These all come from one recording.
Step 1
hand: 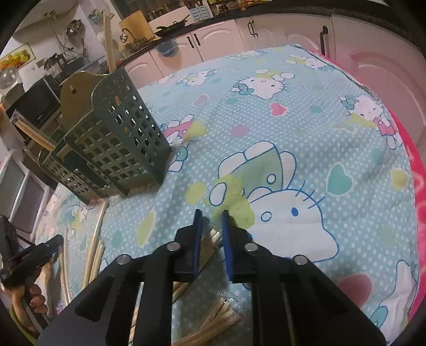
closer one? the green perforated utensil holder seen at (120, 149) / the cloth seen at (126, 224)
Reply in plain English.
The green perforated utensil holder, it seems.
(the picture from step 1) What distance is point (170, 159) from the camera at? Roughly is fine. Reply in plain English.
Point (170, 159) sits about 8 inches away.
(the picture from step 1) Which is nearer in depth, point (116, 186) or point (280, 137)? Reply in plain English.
Point (280, 137) is nearer the lens.
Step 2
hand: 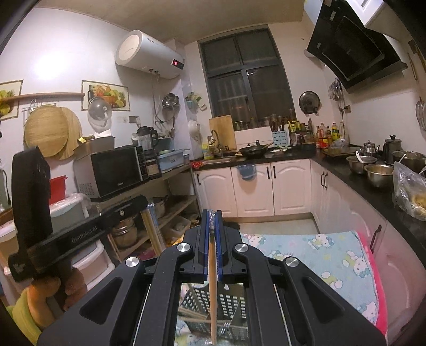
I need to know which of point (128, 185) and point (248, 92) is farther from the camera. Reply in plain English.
I think point (248, 92).
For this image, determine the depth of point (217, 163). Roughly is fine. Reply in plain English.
67 inches from the camera.
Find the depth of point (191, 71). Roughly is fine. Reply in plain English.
Depth: 83 inches.
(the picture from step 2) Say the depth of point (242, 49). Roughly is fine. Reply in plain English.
Estimated at 74 inches.
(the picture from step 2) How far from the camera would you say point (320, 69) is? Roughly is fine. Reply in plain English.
I'd estimate 58 inches.
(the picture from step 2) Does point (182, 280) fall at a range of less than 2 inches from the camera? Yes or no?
No
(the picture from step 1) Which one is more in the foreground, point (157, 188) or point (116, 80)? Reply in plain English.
Point (116, 80) is nearer the lens.
